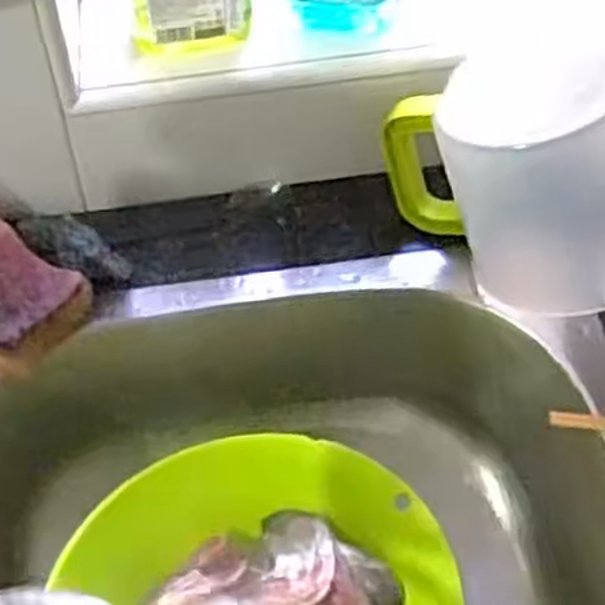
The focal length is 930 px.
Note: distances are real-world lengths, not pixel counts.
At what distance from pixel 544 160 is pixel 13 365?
34.9cm

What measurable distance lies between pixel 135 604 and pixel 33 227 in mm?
266

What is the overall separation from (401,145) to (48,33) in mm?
242

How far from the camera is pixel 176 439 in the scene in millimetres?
750

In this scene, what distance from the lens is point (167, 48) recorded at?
0.610m

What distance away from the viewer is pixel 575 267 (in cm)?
61.5

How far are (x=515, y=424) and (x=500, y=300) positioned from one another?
0.088 metres

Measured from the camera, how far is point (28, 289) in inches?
22.85

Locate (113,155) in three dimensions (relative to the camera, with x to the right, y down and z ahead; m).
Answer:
(-0.131, -0.102, 0.634)

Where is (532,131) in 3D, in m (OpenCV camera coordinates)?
(0.130, -0.099, 0.549)

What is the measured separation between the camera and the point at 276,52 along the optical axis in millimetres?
609

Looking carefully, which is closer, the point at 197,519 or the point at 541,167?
the point at 541,167

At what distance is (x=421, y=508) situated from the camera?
654mm

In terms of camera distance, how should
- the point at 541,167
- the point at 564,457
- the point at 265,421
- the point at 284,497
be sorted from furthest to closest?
the point at 265,421 > the point at 284,497 > the point at 564,457 > the point at 541,167

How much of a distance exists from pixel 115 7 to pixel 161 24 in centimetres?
7.9

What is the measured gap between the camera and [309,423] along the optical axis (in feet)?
2.506

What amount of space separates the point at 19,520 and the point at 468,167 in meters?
0.396

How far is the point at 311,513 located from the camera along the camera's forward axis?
0.683 metres

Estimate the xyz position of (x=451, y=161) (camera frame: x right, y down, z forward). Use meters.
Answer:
(0.088, -0.085, 0.572)

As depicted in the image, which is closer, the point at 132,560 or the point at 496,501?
the point at 132,560

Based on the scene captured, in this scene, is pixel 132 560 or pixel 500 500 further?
pixel 500 500

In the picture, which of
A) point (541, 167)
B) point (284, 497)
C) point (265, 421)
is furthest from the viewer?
point (265, 421)

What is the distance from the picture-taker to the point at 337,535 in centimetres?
67.4
